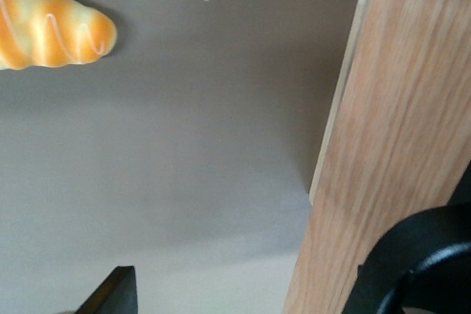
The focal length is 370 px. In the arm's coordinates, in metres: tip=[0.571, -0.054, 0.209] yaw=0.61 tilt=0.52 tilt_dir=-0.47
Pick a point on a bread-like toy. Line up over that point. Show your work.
Bread-like toy: at (29, 25)
Spot straight below the gripper: (192, 61)
Error right in the picture: about -0.106 m
Error up in the picture: about 0.053 m
Picture right, in the arm's axes = (cos(yaw), sin(yaw)) = (cos(0.61), sin(0.61)) = (0.820, 0.573)
Picture up, in the arm's axes = (-sin(yaw), cos(yaw)) = (-0.573, 0.820)
Move = error right * picture right + error up * picture up = -0.106 * (0.820, 0.573) + 0.053 * (-0.573, 0.820) = (-0.117, -0.017) m
Goal = tip + move = (0.571, -0.054) + (-0.117, -0.017) = (0.454, -0.071) m
Length of the move = sqrt((-0.117)^2 + (-0.017)^2) = 0.118 m
Lined up to begin with (within 0.02 m)? 0.118 >= 0.02, so no
